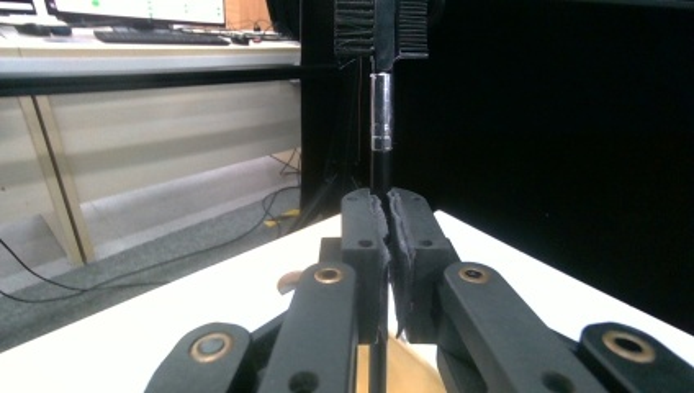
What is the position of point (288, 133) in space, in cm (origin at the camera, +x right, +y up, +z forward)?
(-28.8, 31.2, 174.4)

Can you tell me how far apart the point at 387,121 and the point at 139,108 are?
134.5cm

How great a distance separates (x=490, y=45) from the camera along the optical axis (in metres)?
0.85

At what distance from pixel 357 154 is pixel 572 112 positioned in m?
0.72

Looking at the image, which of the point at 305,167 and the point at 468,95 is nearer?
the point at 468,95

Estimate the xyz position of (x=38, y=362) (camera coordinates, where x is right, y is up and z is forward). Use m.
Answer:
(-0.246, -0.132, 0.281)

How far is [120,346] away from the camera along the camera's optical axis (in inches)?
11.86

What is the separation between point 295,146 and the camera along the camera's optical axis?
1819 mm

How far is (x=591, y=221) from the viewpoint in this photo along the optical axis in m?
0.80

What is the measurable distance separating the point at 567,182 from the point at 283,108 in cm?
122.8

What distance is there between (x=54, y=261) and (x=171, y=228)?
405 mm

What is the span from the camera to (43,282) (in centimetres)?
118.6

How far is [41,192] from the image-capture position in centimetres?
108.3

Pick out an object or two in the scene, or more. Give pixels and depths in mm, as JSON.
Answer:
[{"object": "handle", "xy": [382, 123], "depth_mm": 103}]

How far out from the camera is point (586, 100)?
748mm

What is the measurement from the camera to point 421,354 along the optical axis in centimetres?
17.7

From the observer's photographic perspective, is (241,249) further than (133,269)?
Yes

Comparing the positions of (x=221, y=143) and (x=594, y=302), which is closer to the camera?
(x=594, y=302)
